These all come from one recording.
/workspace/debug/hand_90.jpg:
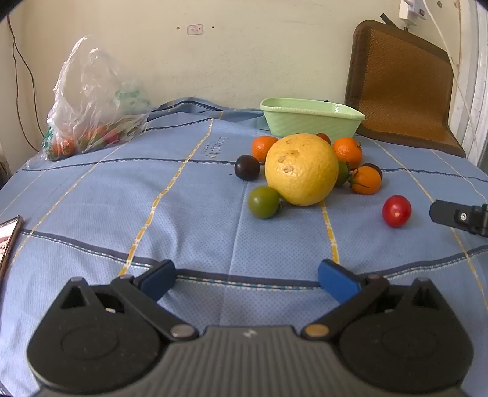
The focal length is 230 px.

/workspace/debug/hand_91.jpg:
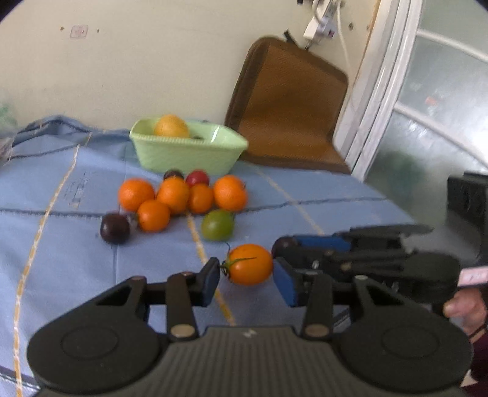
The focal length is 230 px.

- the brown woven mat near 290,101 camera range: 51.5 centimeters
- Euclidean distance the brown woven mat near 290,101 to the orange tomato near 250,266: 49.1 centimeters
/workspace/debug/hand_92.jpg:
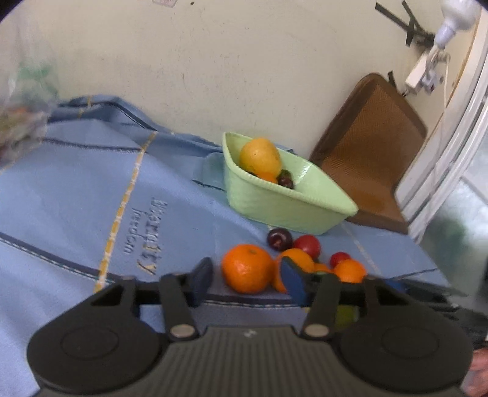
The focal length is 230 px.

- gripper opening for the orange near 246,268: 4.0 centimeters
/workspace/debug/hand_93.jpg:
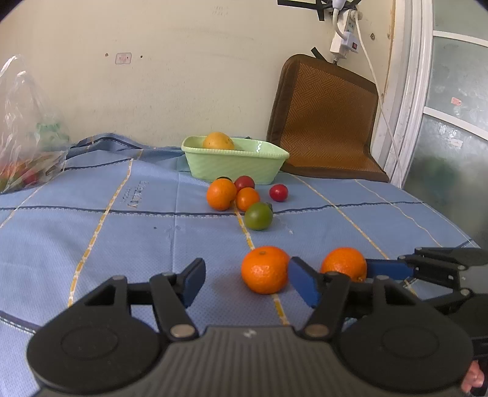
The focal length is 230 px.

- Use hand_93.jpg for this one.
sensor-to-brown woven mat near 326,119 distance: 54.9 centimeters
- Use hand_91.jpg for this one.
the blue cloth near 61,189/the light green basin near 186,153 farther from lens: the light green basin
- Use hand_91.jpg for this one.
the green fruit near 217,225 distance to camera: 20.3 centimeters
